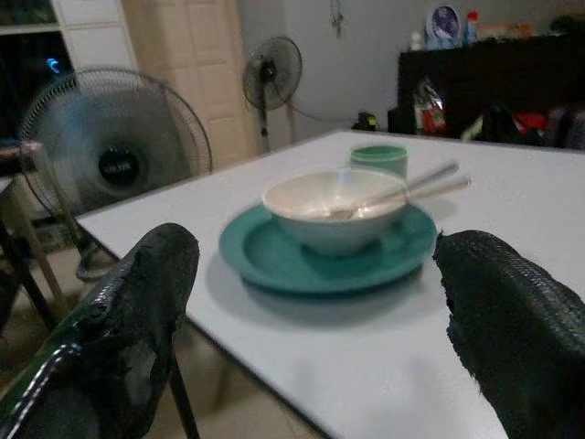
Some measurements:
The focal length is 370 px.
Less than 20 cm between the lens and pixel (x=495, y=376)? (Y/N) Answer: Y.
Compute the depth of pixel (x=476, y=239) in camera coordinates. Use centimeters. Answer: That's 8.5 cm.
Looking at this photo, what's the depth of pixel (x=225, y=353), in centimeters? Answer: 29.5 cm, roughly.
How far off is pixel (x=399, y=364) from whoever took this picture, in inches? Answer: It's roughly 10.2 in from the lens.
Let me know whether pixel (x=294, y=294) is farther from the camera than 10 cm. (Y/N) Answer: Y.
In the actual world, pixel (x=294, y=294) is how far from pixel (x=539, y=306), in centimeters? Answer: That's roughly 28.3 cm.
